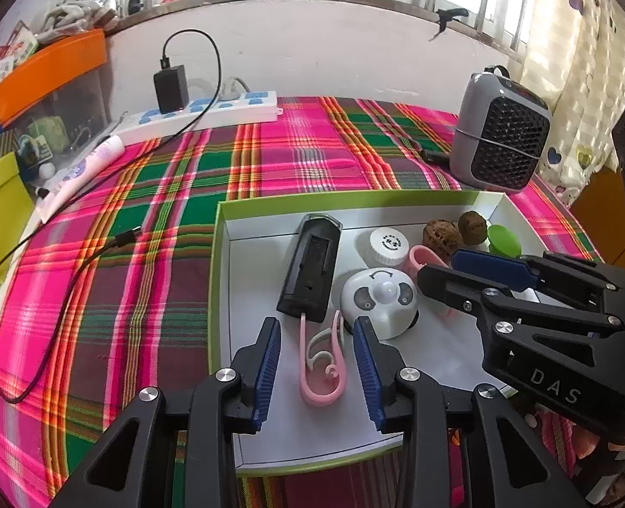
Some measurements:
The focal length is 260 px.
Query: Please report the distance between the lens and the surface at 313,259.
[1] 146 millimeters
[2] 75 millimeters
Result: [1]
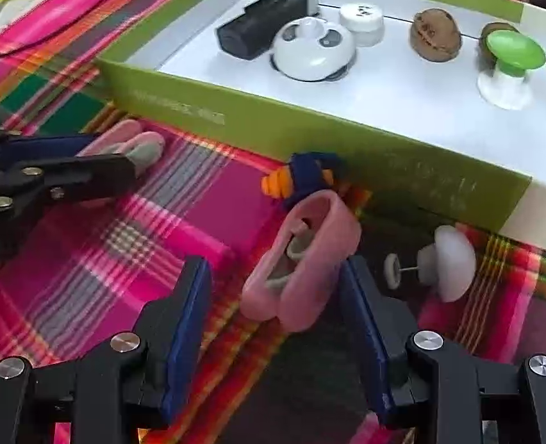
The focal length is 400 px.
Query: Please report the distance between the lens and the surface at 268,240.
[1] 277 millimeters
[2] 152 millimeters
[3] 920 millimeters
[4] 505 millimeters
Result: [2]
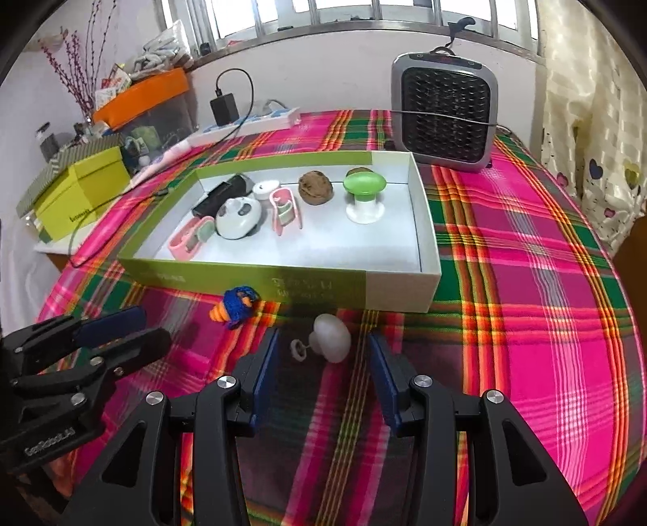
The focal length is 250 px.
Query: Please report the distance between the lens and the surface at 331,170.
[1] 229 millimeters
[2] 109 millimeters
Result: [1]
